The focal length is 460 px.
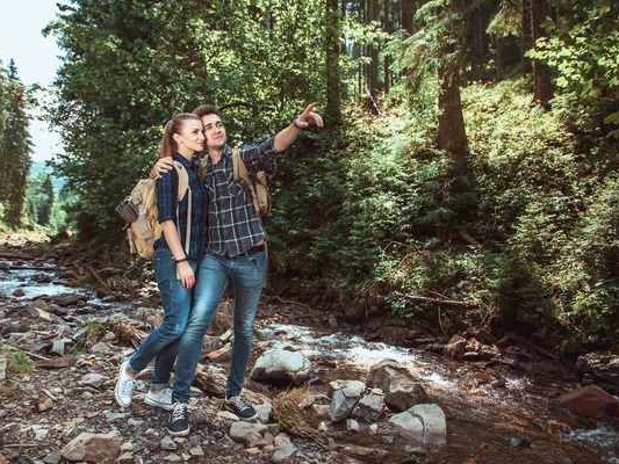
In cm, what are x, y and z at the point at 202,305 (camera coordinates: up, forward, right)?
(-55, 340, -79)

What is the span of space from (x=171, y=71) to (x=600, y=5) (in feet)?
37.3

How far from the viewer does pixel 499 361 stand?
22.4 ft

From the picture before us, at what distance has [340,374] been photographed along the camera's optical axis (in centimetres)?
616

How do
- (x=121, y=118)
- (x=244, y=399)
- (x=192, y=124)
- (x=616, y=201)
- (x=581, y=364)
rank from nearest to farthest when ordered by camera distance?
1. (x=192, y=124)
2. (x=244, y=399)
3. (x=581, y=364)
4. (x=616, y=201)
5. (x=121, y=118)

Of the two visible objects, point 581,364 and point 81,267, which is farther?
point 81,267

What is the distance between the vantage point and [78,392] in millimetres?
4123

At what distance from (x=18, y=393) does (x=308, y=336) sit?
494 centimetres

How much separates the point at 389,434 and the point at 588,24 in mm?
4250

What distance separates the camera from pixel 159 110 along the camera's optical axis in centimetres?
1361

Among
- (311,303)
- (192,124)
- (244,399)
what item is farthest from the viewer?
(311,303)

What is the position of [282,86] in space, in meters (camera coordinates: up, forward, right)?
(4.72, 14.92, -0.87)

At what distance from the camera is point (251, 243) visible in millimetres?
3459

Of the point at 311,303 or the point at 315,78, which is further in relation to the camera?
the point at 315,78

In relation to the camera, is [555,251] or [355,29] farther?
[355,29]

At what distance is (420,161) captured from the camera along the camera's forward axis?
1169 cm

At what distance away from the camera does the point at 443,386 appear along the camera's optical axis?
5940mm

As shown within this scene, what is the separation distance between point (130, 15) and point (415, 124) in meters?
9.22

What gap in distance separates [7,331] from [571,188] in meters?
9.97

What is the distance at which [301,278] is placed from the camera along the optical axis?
1108cm

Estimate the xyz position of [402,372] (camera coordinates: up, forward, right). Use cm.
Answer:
(-158, 521, 104)

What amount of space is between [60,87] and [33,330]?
1395 cm

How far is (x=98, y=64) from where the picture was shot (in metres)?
13.6
